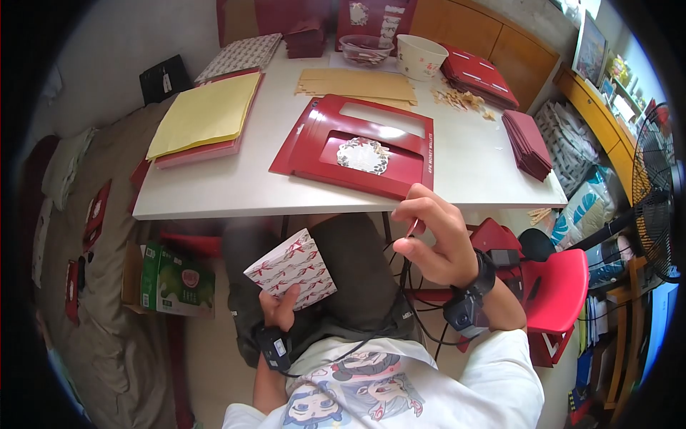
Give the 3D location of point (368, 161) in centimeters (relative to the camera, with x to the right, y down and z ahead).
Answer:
(2.3, -7.5, 29.2)

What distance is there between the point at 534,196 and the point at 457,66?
1.306 ft

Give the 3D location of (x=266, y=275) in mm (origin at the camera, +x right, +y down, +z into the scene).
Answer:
(-97, 66, 229)

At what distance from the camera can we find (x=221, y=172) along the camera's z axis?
0.968ft

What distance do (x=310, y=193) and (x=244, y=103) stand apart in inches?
8.30

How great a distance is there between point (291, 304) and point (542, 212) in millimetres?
1375

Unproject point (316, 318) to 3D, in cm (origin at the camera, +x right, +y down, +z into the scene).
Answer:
(-6.7, 19.8, 39.1)

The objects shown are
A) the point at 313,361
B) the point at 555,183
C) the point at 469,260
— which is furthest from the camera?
the point at 555,183

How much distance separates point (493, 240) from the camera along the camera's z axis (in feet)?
1.940

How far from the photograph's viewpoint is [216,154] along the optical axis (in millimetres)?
282

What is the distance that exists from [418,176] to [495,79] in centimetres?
50.4

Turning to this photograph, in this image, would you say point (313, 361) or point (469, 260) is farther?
point (313, 361)

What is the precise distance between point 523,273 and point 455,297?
1.794ft

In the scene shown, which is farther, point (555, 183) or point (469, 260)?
point (555, 183)

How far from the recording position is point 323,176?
290mm

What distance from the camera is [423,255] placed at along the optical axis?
0.162 metres

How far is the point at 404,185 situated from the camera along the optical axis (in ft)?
0.937

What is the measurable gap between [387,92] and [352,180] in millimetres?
255

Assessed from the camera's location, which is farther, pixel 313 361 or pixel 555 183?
pixel 555 183

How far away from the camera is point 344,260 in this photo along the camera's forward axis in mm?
354

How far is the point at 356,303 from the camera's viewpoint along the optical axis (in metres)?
0.347

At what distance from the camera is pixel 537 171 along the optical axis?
1.097 feet

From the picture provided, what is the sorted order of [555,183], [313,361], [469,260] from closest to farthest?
1. [469,260]
2. [313,361]
3. [555,183]
